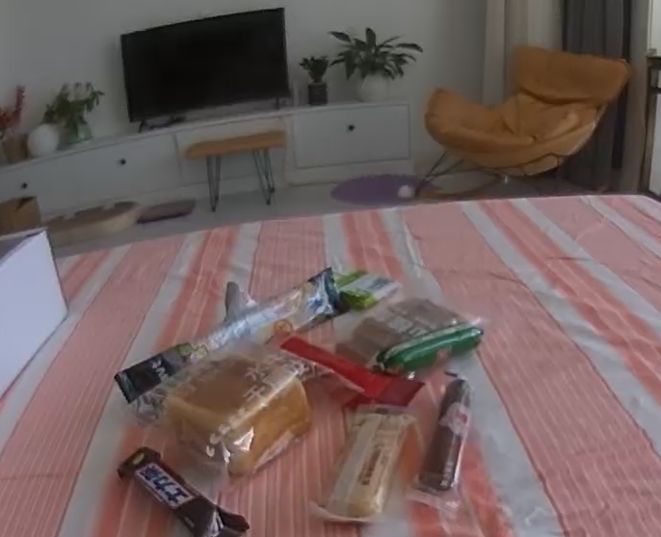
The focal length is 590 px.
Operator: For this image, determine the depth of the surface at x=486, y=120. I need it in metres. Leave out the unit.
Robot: 2.38
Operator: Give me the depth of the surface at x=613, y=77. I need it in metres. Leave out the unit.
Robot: 2.28
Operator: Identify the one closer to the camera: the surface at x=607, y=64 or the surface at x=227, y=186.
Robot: surface at x=607, y=64
